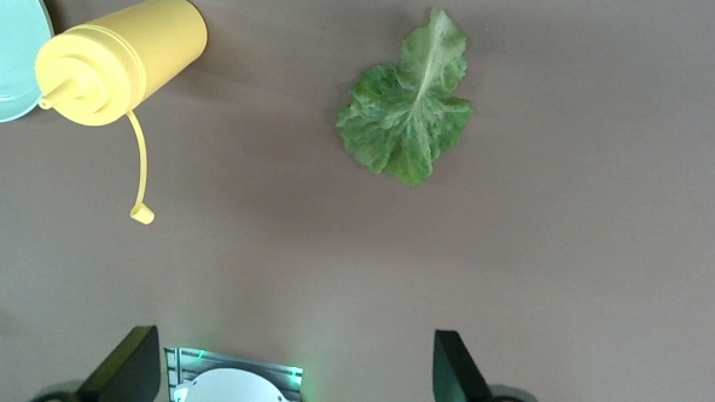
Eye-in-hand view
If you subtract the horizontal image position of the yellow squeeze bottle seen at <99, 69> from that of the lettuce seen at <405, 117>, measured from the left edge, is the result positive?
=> yes
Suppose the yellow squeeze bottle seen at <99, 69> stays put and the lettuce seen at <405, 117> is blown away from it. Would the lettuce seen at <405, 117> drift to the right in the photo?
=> yes
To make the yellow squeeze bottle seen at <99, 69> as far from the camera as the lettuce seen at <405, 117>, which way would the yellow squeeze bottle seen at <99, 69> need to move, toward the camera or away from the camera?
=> away from the camera
